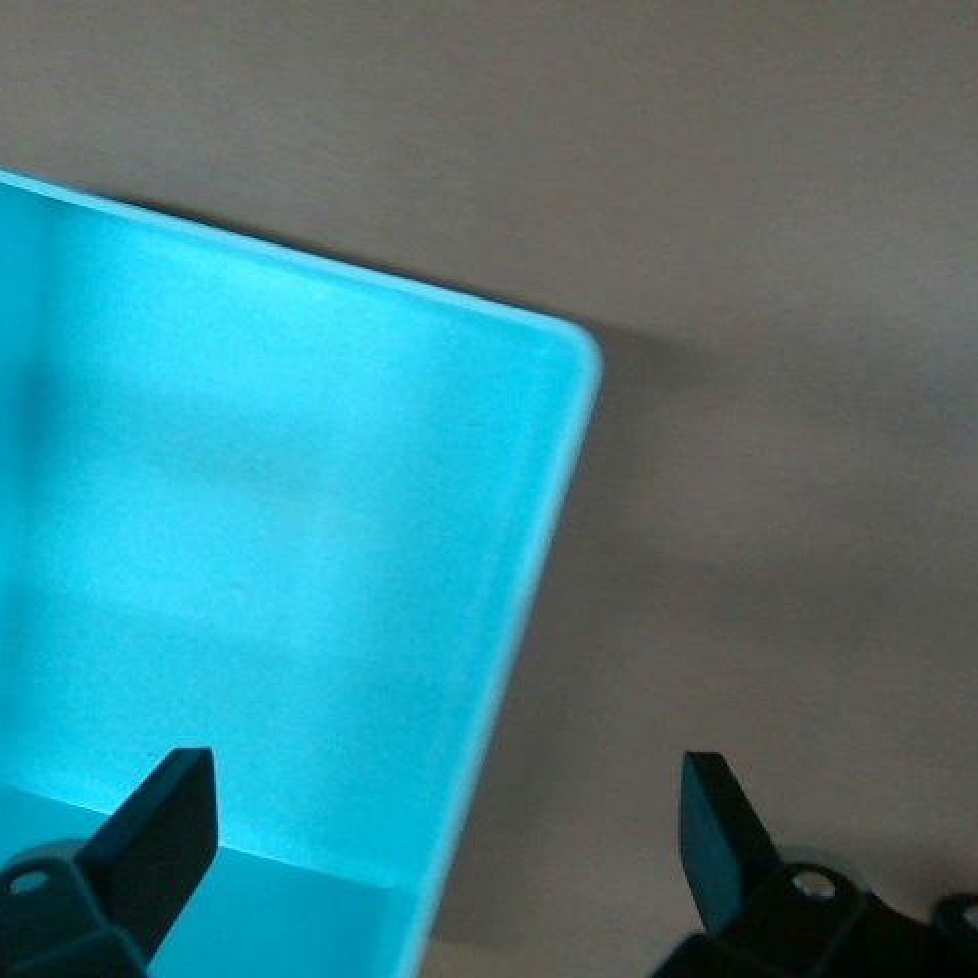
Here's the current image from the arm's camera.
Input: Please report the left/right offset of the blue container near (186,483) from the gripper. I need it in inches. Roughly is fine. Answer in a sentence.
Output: Taken left-right from the claw, the blue container near (186,483) is located 5 inches left.
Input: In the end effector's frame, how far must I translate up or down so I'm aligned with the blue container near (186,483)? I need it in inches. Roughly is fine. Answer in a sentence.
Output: The gripper's vertical error to the blue container near (186,483), expressed in its own frame, is 2 inches up.
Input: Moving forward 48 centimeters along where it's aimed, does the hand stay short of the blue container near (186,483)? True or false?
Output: False
